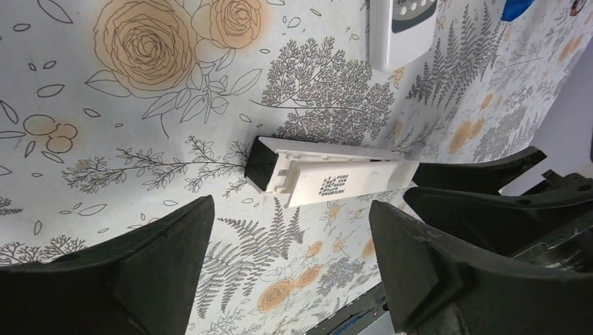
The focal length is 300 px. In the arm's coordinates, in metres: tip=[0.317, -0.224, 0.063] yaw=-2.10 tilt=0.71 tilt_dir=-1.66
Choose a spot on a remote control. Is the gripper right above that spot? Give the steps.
Remote control: at (402, 17)
Spot straight below the gripper: (258, 177)
Gap right in the picture ~ 0.107 m
Gap up in the picture ~ 0.075 m
Picture right, in the arm's axes = (cos(yaw), sin(yaw)) = (cos(-2.10), sin(-2.10)) = (-0.505, -0.863)
Picture up, in the arm's axes = (-sin(yaw), cos(yaw)) = (0.863, -0.505)
Move = gap right * picture right + gap up * picture up = 0.107 * (-0.505, -0.863) + 0.075 * (0.863, -0.505) = (0.011, -0.130) m
New position = tip + move = (0.317, -0.224) + (0.011, -0.130) = (0.328, -0.354) m
Distance to move = sqrt(0.011**2 + (-0.130)**2) = 0.130 m
Lined up (within 0.02 m)? 0.130 >= 0.02, so no
